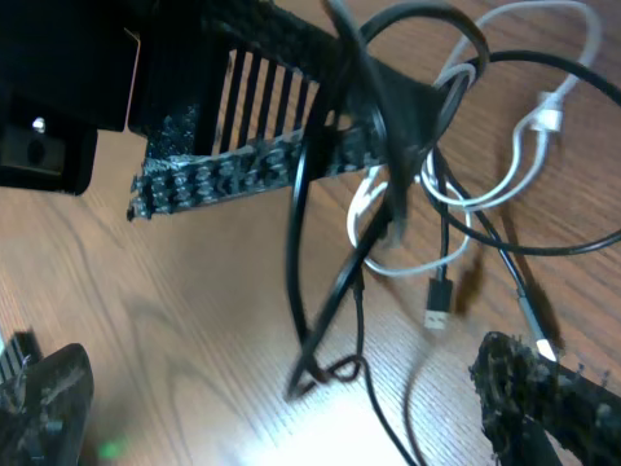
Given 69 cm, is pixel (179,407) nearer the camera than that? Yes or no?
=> yes
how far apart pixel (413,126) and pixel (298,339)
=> 27.2 cm
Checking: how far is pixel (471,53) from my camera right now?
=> 33.5 cm
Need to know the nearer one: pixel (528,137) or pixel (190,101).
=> pixel (190,101)
